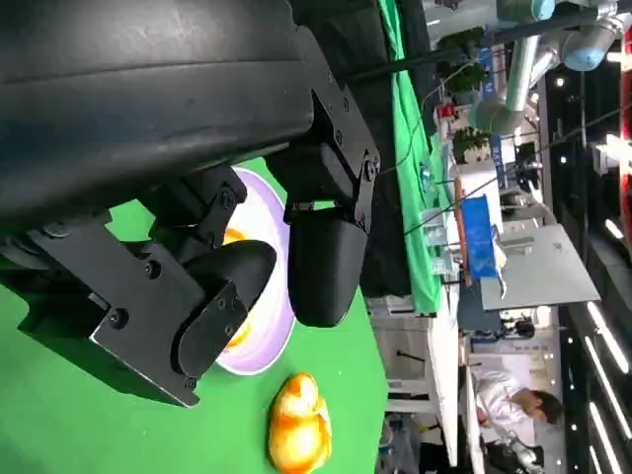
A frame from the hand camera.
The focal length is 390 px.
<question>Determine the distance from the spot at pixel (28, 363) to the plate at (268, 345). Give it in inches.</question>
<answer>8.9 inches</answer>
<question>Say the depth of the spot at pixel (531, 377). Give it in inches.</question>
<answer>144.2 inches</answer>
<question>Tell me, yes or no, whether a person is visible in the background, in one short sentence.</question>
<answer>Yes, a dark-haired person in a light top is visible in the background.</answer>
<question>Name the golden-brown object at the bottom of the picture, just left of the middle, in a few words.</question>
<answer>A bread roll, possibly a toy</answer>
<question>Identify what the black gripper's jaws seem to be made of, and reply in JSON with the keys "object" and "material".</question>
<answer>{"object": "gripper jaws", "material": "metal and black plastic or rubber"}</answer>
